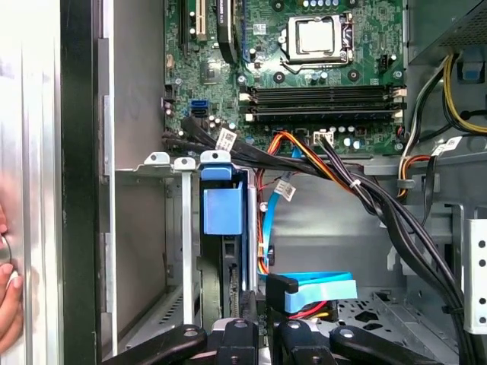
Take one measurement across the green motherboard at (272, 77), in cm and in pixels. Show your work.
Physical span ~ 24.4 cm
Edges: (165, 77), (402, 77)
Apparent span = 402 - 165 = 237 px
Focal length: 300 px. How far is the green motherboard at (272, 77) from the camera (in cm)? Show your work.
Depth = focal length * physical span / apparent span = 300 * 24.4 / 237 = 30.9 cm
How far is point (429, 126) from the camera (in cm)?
30.6
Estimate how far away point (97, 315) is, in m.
0.16
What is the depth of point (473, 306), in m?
0.16
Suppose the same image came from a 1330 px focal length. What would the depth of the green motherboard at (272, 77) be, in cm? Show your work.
Depth = focal length * physical span / apparent span = 1330 * 24.4 / 237 = 136.9 cm
